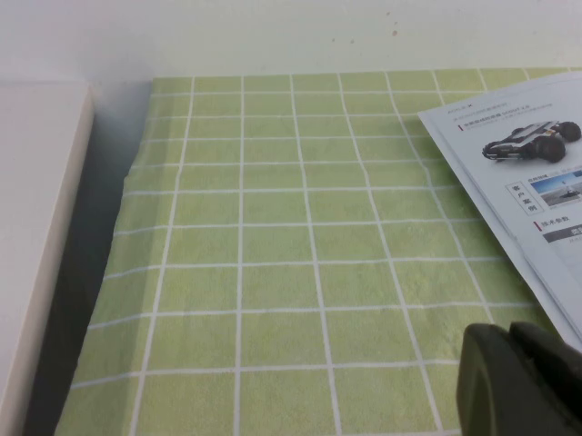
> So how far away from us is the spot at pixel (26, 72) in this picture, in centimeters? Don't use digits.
fifty-eight centimetres
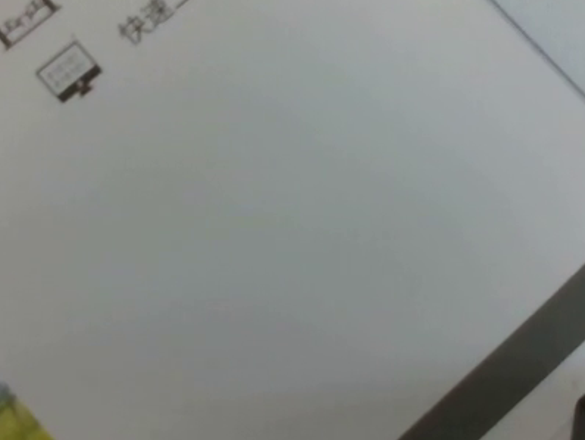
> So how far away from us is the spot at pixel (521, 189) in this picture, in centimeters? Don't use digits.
fourteen centimetres
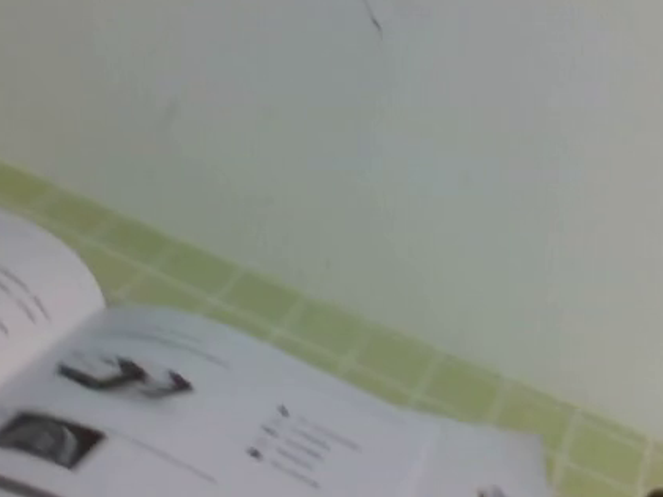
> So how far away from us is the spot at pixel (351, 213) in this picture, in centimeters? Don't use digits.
sixty-three centimetres
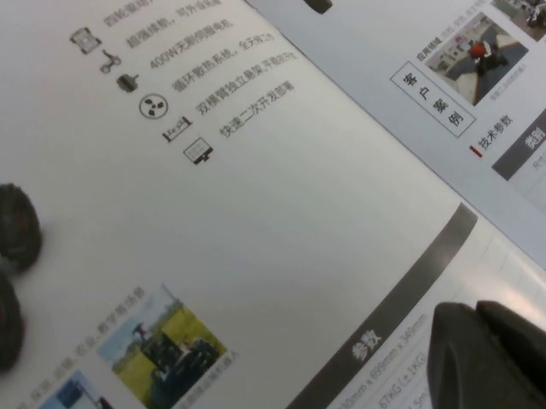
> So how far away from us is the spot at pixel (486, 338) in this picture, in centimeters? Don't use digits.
nine centimetres
